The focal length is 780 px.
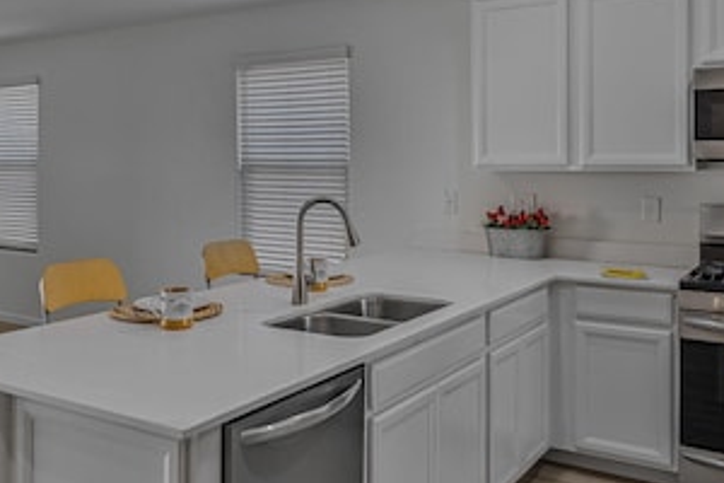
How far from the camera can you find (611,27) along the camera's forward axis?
12.8ft

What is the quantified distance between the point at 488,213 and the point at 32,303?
4410mm

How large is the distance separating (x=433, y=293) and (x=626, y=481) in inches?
56.8

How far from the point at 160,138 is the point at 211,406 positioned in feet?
14.8

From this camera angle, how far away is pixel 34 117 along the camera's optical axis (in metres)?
6.73

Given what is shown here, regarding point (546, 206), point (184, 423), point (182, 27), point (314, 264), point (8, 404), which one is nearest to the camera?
point (184, 423)

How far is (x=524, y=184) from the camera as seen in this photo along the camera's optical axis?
4.61 meters

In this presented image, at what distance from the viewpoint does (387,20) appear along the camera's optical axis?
4873 mm

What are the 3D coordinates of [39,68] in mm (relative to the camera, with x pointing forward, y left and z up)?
(6587, 2869, 1532)

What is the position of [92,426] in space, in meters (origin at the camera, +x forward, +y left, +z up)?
(1.89, 0.65, -0.44)

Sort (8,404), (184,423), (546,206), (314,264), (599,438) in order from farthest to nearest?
(546,206)
(599,438)
(314,264)
(8,404)
(184,423)

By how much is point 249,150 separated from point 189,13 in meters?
1.15

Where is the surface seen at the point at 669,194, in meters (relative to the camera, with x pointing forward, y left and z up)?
(4.22, -1.58, 0.26)

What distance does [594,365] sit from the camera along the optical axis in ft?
12.6

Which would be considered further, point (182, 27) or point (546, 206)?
point (182, 27)

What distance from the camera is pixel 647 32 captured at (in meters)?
3.82

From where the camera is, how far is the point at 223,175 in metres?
5.65

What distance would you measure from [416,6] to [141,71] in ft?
7.94

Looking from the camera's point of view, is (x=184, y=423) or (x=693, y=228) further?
(x=693, y=228)

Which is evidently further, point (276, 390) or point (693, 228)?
point (693, 228)

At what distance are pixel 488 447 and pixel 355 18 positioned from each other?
290 centimetres

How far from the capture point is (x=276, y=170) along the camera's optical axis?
215 inches

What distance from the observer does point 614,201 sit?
4.36 meters
